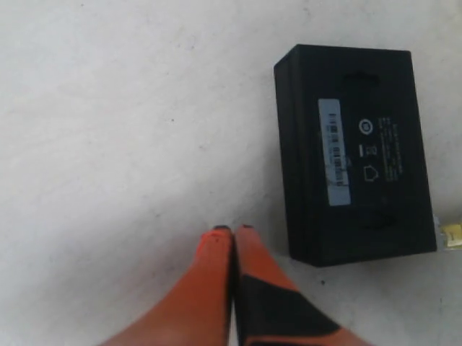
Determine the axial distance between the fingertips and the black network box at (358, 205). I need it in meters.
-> 0.015 meters.
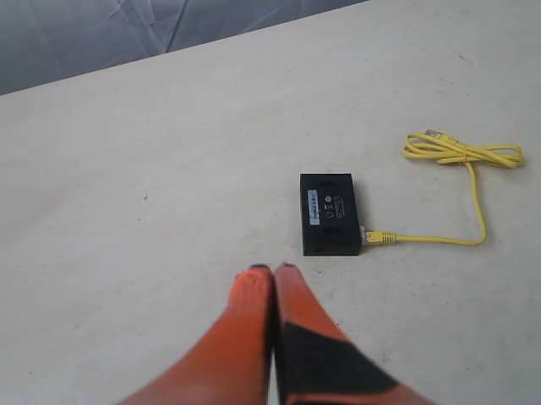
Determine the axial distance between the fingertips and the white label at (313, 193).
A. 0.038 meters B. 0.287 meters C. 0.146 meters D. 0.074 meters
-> B. 0.287 meters
